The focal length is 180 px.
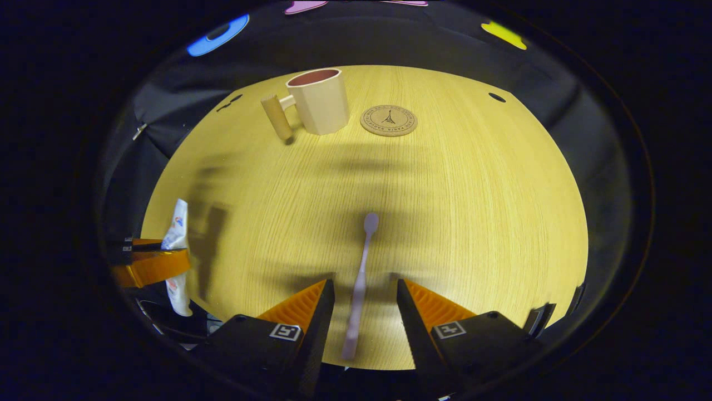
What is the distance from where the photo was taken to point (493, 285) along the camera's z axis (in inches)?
5.25

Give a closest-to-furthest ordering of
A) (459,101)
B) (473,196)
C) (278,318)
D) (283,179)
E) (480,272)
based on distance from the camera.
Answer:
(278,318), (480,272), (473,196), (283,179), (459,101)

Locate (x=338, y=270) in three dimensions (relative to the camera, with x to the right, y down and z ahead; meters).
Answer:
(-0.019, 0.071, 0.164)

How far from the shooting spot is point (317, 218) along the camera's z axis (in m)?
0.193

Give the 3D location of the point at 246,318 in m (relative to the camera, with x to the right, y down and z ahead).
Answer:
(-0.062, 0.071, 0.066)

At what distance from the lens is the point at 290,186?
0.710 feet

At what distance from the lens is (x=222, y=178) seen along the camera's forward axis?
0.241 m

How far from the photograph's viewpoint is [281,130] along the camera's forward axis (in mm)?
214

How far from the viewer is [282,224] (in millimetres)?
194

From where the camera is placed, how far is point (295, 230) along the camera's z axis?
0.619ft

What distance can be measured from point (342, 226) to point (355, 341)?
0.138 m

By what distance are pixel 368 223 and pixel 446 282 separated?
0.105 metres

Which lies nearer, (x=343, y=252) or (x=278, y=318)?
(x=278, y=318)

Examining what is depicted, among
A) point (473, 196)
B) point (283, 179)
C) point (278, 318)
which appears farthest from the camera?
point (283, 179)

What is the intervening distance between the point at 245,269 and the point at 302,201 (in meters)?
0.121

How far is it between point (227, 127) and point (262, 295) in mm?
439

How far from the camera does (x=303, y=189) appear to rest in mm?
212

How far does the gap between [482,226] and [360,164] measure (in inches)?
6.64

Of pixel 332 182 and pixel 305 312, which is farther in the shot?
pixel 332 182

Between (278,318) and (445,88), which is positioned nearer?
(278,318)

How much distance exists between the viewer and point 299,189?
0.213 m

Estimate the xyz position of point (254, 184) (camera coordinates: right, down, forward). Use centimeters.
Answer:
(-14.8, -3.6, 22.6)

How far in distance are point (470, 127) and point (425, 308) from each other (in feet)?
1.004
